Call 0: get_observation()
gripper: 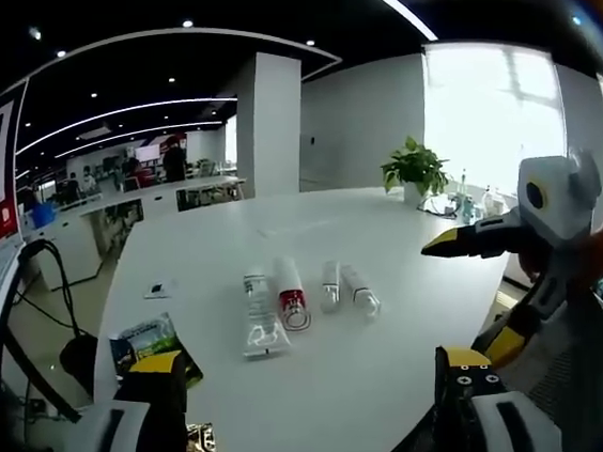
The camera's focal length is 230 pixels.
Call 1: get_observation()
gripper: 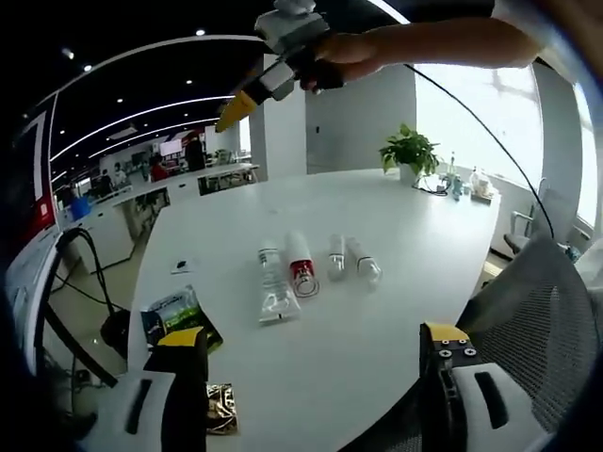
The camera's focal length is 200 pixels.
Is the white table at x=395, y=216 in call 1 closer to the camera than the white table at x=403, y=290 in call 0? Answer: nope
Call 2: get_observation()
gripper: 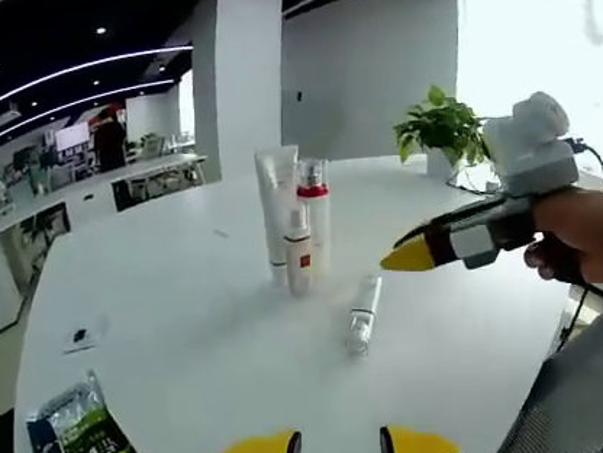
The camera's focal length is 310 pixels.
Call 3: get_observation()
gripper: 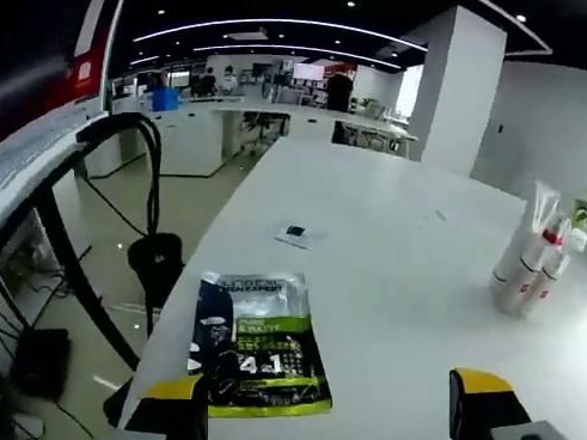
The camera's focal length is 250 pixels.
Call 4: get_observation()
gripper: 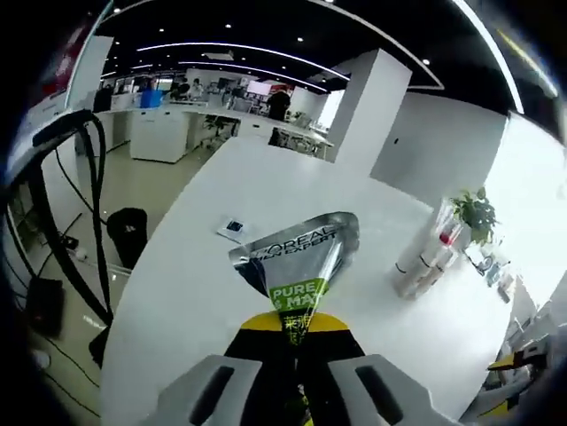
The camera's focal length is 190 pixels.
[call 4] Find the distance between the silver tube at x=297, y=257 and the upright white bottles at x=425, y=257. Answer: 0.26 meters
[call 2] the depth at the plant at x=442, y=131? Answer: 1.03 meters
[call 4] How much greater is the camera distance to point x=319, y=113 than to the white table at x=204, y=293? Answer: 4.86 meters
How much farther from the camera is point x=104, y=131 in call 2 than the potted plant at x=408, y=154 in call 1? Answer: 2.57 meters
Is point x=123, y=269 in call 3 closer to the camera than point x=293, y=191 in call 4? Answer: nope
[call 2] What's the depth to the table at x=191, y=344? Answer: 0.31 meters
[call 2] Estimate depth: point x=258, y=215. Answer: 0.72 meters
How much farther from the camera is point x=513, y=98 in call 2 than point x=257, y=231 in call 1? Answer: 1.36 meters
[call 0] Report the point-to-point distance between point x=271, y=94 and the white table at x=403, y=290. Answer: 2.86 meters
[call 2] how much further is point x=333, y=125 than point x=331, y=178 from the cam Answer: 2.17 meters
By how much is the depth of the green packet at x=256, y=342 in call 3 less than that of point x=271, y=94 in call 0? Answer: 2.32 meters
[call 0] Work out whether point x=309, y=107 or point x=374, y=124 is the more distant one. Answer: point x=309, y=107
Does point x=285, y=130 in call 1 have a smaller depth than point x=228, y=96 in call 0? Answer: yep
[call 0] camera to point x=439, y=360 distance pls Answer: 0.08 meters
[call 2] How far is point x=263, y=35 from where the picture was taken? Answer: 2.59 meters
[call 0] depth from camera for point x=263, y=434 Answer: 0.13 meters
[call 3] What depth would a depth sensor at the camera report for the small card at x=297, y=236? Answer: 0.36 meters
